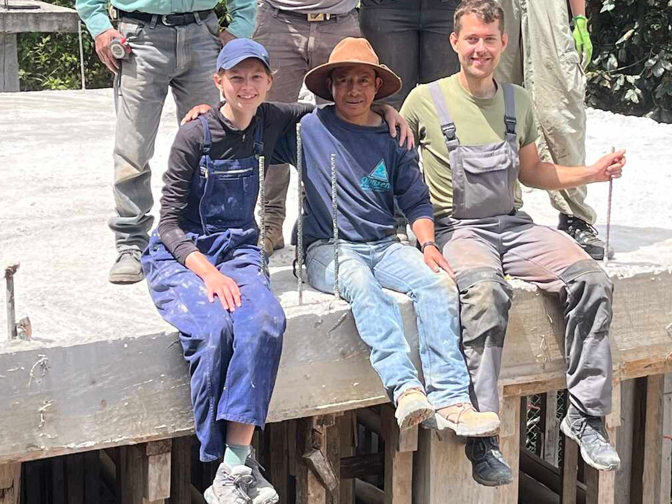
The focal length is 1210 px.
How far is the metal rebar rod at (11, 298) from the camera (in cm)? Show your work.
Edge pixels: (11, 264), (9, 339)
Actual size ≈ 25.2 cm
Size in pixels = √((11 - 9)² + (339 - 264)²) = 75 px
Distance = focal length × actual size / size in pixels = 1210 × 25.2 / 75 = 406.6 cm
